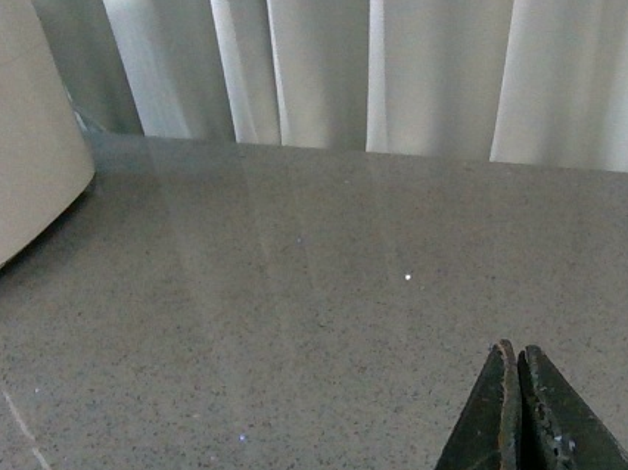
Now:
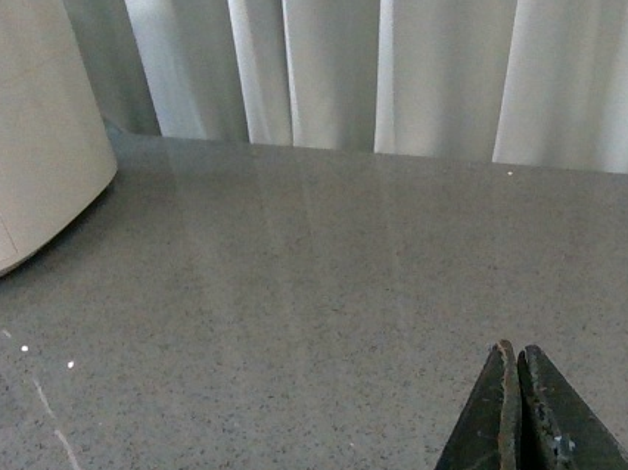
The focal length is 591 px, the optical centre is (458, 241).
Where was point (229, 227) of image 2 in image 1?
[212, 234]
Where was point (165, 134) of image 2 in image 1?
[148, 133]
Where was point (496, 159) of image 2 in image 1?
[493, 158]
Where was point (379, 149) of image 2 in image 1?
[371, 148]
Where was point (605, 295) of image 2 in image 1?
[610, 307]
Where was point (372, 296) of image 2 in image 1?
[362, 310]
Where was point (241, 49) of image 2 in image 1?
[223, 44]
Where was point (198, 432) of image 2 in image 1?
[172, 467]
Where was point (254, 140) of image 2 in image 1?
[240, 139]
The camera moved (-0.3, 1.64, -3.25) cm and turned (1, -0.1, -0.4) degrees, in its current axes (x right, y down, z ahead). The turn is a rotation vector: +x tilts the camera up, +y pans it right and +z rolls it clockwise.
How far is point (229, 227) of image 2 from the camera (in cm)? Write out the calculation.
In image 1: (212, 234)
Lens distortion: small
Without the rotation = (212, 234) rotated by (-1, 0.1, 0.4) degrees = (213, 243)
Disparity in x = 213 − 229 = -16 px
Pixels from centre = 213 − 458 = -245 px
Depth = (focal length × move right − pixels from centre × move ahead) / disparity = (591 × (-0.3) − (-245) × (-3.25)) / (-16) = (-177.3 − 796.25) / (-16) = -973.55 / (-16) = 60.8 cm
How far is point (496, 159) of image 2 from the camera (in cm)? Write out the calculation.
In image 1: (493, 158)
Lens distortion: small
Without the rotation = (493, 158) rotated by (-1, 0.1, 0.4) degrees = (494, 169)
Disparity in y = 169 − 159 = 10 px
Pixels from centre = 169 − 241 = -72 px
Depth = (focal length × move down − pixels from centre × move ahead) / disparity = (591 × 1.64 − (-72) × (-3.25)) / 10 = (969.24 − 234) / 10 = 735.24 / 10 = 73.5 cm
